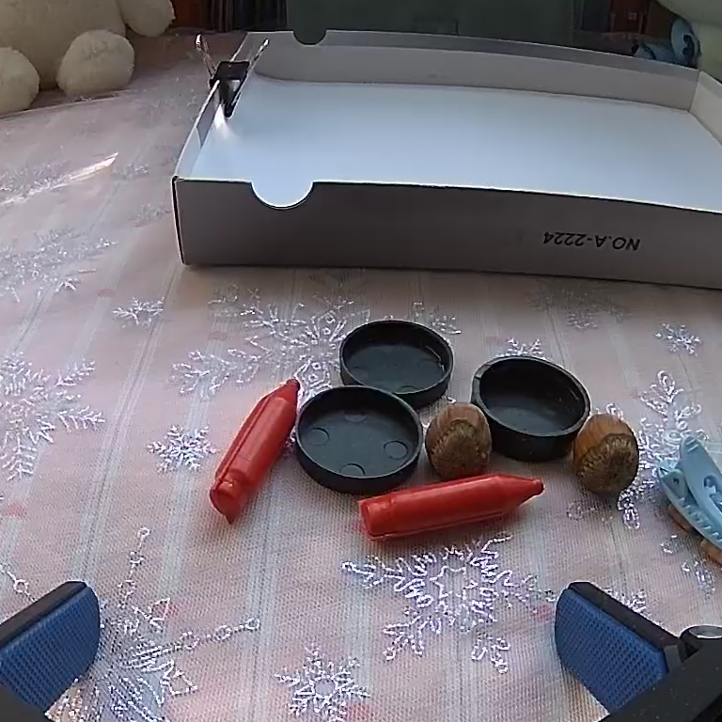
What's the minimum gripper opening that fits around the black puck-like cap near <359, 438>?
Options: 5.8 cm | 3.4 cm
3.4 cm
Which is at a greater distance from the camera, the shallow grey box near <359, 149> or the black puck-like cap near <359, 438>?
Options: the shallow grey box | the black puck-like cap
the shallow grey box
